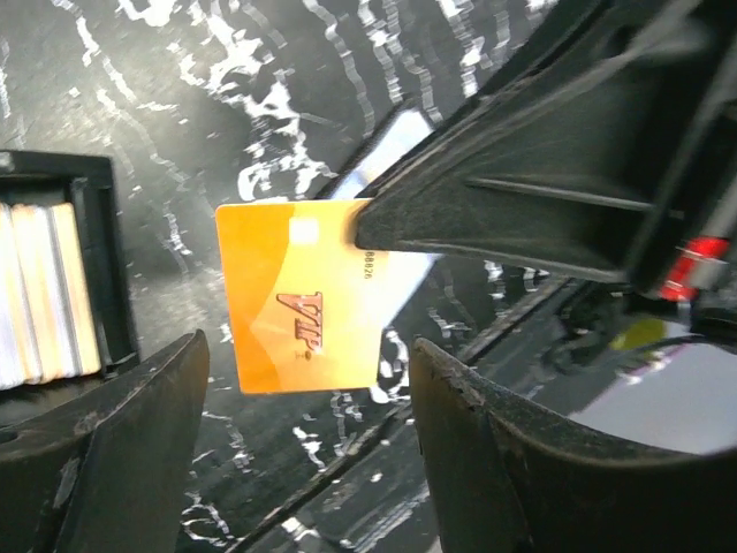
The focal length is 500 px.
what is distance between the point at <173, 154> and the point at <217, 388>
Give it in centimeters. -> 14.9 cm
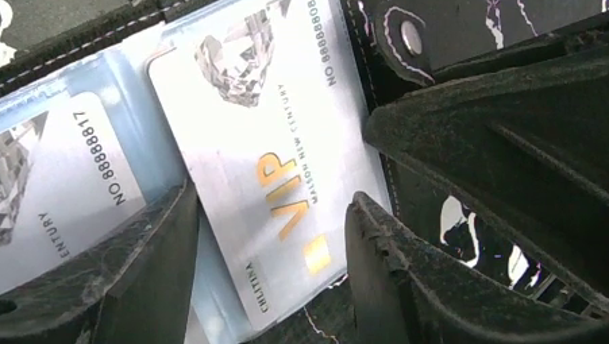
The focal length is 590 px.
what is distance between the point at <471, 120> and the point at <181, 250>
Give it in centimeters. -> 8.1 cm
